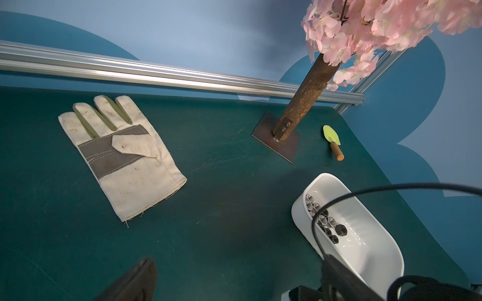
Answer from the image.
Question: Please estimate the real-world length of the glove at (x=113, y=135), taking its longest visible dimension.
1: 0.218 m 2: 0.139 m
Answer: 1

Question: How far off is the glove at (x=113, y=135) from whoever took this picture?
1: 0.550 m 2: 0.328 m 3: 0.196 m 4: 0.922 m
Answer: 2

